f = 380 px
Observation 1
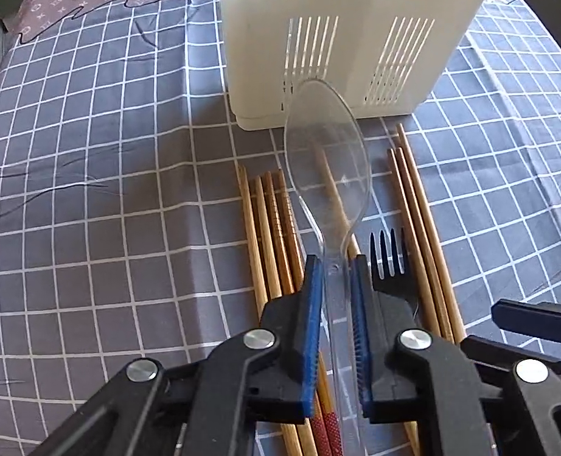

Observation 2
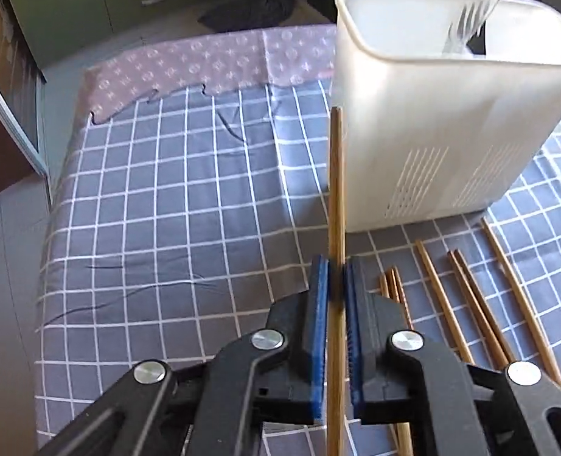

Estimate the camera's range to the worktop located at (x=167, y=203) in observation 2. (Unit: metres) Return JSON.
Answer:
{"answer_m": 0.284}
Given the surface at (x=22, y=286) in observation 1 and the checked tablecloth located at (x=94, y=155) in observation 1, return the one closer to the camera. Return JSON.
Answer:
{"answer": "surface at (x=22, y=286) in observation 1"}
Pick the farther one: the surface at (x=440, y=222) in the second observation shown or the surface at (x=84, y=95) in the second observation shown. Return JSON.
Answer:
{"answer": "surface at (x=84, y=95) in the second observation shown"}
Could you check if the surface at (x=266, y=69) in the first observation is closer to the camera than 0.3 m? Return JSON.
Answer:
{"answer": true}
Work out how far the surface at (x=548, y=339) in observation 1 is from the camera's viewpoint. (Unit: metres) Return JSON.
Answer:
{"answer_m": 0.140}
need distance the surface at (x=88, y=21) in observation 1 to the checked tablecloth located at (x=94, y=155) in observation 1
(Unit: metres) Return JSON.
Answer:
{"answer_m": 0.157}
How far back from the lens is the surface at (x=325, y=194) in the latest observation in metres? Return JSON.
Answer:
{"answer_m": 0.283}
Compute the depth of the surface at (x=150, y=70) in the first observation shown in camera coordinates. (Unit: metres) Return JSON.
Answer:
{"answer_m": 0.257}
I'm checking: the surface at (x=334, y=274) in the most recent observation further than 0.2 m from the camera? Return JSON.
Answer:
{"answer": false}
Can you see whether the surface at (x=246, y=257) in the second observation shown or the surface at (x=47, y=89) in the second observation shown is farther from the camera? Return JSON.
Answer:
{"answer": "surface at (x=47, y=89) in the second observation shown"}
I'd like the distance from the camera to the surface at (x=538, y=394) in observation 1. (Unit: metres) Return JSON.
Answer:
{"answer_m": 0.054}
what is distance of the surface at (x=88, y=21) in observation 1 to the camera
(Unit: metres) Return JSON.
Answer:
{"answer_m": 0.278}
